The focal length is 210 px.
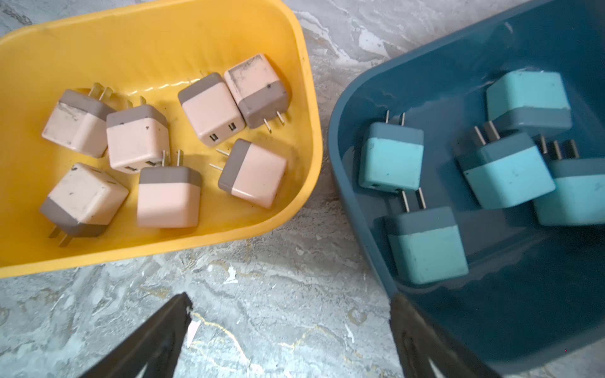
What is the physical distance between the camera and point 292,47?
14.8 cm

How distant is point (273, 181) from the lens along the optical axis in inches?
6.25

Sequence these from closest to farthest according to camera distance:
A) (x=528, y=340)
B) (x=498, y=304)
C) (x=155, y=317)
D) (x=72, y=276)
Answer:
(x=155, y=317), (x=528, y=340), (x=498, y=304), (x=72, y=276)

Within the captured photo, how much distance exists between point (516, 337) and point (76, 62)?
0.367 metres

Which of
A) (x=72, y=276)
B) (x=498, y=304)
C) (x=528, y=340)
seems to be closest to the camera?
(x=528, y=340)

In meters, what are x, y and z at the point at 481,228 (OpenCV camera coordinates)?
(0.154, 0.031, 0.173)

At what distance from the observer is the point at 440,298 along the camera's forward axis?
16.4cm

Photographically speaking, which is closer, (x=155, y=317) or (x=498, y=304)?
(x=155, y=317)

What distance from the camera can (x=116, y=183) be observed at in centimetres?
18.6

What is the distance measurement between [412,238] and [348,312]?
0.073m

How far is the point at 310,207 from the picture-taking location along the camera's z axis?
0.185 m

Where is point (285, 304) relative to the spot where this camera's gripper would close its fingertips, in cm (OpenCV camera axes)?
(-0.7, 3.7, 7.6)

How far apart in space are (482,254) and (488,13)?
0.222 metres

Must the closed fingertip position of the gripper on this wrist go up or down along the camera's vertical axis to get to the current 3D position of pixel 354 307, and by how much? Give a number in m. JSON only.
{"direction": "down", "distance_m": 0.038}

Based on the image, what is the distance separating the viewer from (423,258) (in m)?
0.148

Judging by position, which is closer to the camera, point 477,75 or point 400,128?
point 400,128

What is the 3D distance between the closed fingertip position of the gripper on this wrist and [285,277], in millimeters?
82

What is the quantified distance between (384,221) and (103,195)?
9.00 inches

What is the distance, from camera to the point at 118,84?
0.679ft

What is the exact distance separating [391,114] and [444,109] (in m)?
0.051

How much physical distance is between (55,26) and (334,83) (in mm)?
224

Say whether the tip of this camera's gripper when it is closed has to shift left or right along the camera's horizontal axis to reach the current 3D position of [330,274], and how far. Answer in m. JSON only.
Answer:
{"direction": "right", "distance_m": 0.029}

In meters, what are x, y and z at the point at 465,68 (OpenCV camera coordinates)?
(0.139, -0.090, 0.171)

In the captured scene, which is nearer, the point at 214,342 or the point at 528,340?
the point at 528,340

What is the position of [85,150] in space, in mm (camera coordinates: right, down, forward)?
(-181, -30, 183)

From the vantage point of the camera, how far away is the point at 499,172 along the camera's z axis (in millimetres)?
155

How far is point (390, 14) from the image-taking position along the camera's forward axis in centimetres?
22.0
